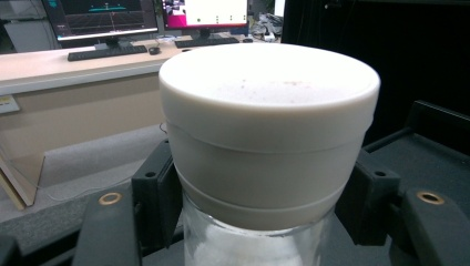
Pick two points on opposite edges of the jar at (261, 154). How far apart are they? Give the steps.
Physical size ≈ 5.0 cm
Endpoints: (172, 154), (357, 154)
Size in the image = 357 - 172 = 185 px
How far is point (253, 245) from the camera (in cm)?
6.8
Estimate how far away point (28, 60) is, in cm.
148.9
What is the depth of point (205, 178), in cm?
6.1
